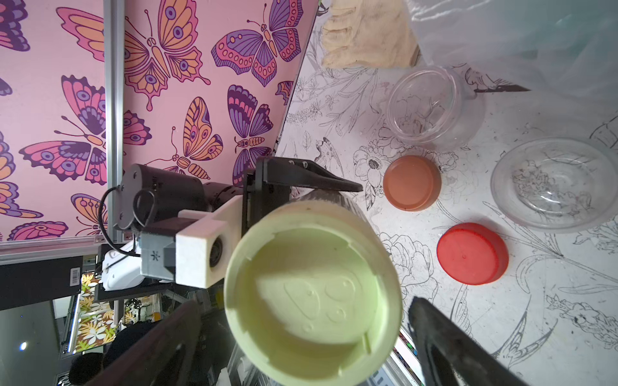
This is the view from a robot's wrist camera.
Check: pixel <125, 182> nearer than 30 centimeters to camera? yes
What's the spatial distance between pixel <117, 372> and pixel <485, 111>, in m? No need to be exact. 0.39
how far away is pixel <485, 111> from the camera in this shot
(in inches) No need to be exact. 11
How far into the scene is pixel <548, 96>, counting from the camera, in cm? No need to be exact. 24
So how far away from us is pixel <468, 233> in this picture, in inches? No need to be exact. 11
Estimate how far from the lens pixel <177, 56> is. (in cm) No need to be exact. 50
